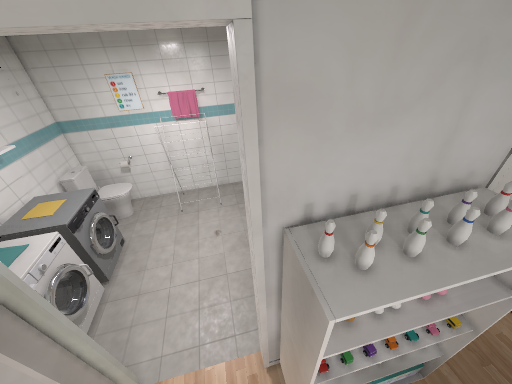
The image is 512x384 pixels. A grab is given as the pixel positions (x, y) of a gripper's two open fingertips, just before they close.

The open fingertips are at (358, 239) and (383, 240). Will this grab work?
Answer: Yes

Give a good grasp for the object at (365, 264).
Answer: [[357, 236], [384, 247]]

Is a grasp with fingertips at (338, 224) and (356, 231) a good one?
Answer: No

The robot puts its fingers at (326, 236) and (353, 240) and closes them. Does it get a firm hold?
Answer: No

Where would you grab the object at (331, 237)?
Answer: [[321, 225], [338, 235]]

